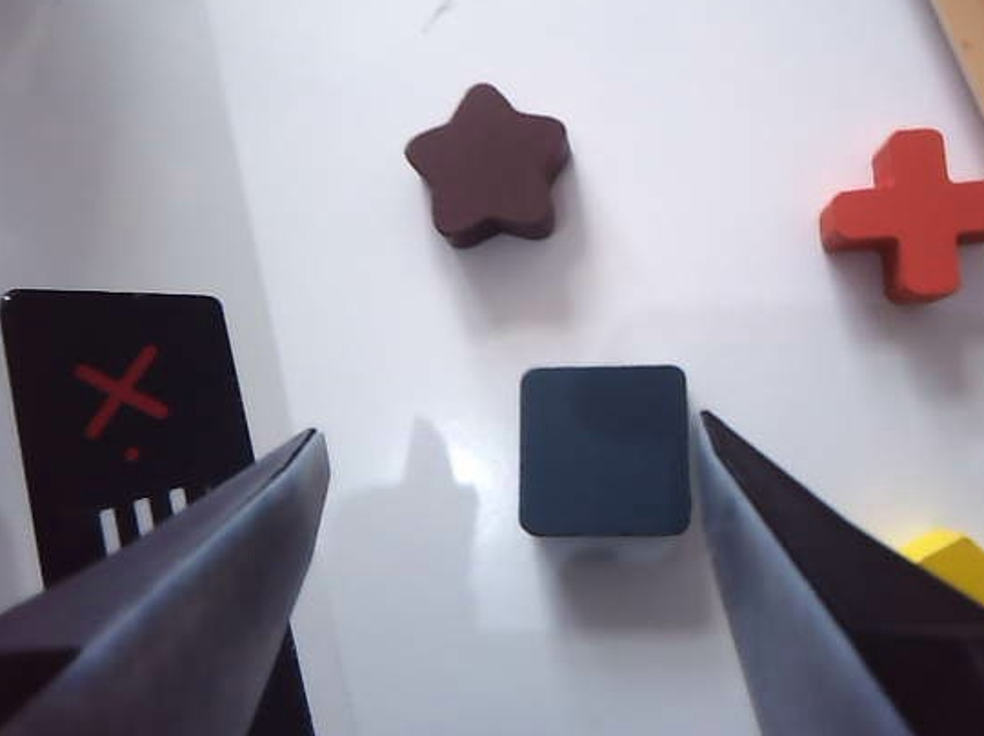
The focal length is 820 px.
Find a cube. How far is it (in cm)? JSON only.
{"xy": [606, 447], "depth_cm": 15.5}
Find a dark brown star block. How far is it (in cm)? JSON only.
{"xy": [488, 162], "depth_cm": 16.6}
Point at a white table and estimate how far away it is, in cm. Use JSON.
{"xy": [692, 84], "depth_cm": 17.6}
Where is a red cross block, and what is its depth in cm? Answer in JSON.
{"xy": [919, 215], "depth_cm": 15.7}
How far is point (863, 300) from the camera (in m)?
0.166
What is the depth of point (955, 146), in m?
0.168
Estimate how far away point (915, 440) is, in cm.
16.1
